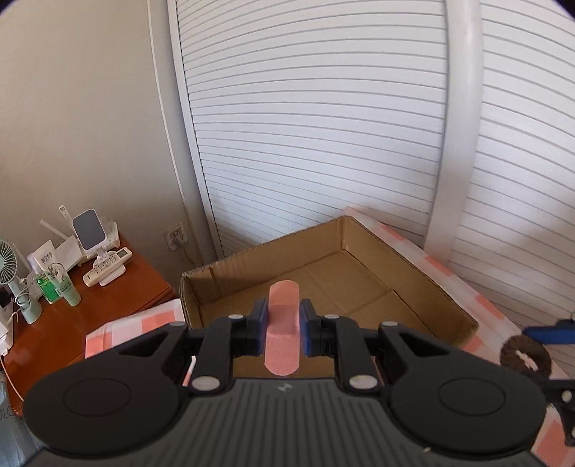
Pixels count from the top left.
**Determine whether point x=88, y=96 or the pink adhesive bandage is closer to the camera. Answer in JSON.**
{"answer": "pink adhesive bandage"}

